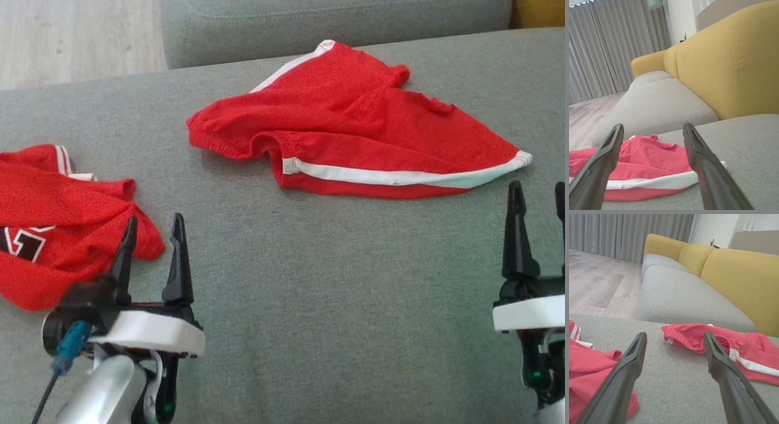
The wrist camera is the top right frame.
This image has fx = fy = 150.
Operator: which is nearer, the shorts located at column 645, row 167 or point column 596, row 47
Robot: The shorts located at column 645, row 167
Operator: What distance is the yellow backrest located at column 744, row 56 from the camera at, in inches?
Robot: About 20.5 in
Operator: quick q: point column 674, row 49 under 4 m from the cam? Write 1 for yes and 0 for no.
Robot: 1
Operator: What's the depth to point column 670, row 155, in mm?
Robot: About 286 mm
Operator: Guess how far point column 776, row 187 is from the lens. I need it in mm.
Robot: About 214 mm
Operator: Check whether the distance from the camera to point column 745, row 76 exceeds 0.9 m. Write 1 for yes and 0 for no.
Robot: 0
